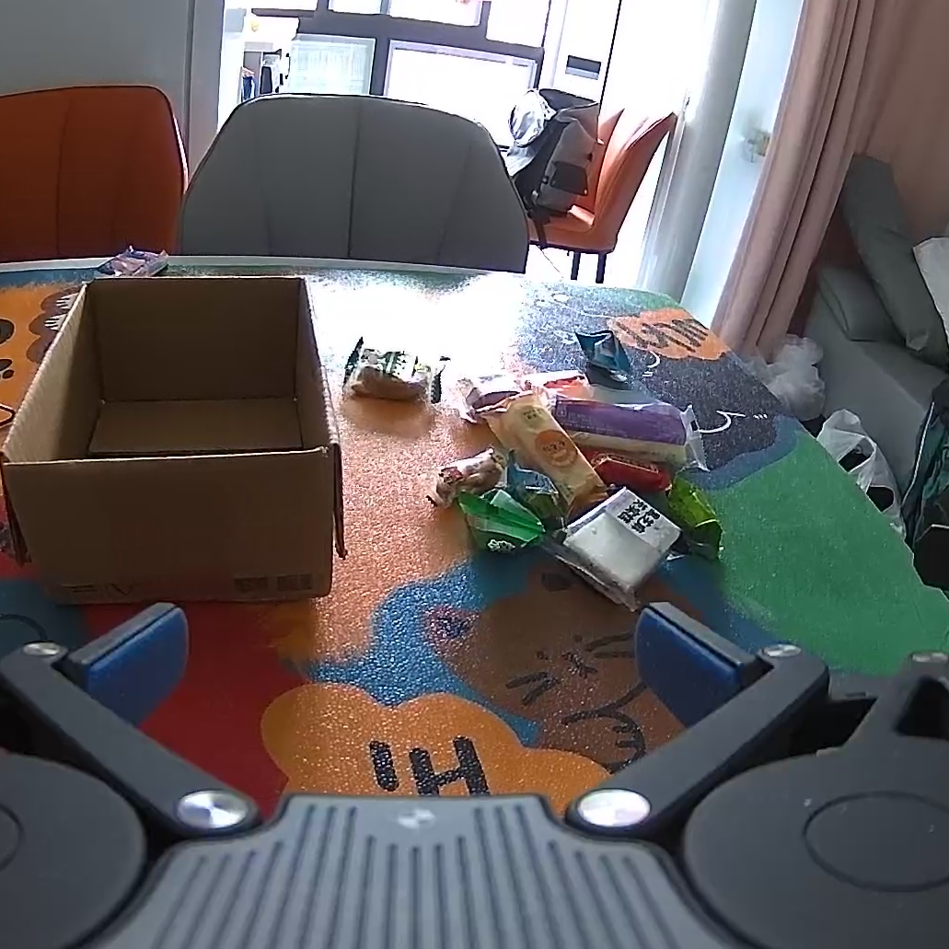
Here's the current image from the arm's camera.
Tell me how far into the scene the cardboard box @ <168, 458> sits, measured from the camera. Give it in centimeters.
Roughly 26.9 centimeters
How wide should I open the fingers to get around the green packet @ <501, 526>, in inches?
Roughly 1.3 inches
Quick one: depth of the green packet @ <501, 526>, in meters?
Roughly 0.370 meters
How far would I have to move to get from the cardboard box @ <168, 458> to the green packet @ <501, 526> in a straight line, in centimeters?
Roughly 18.2 centimeters
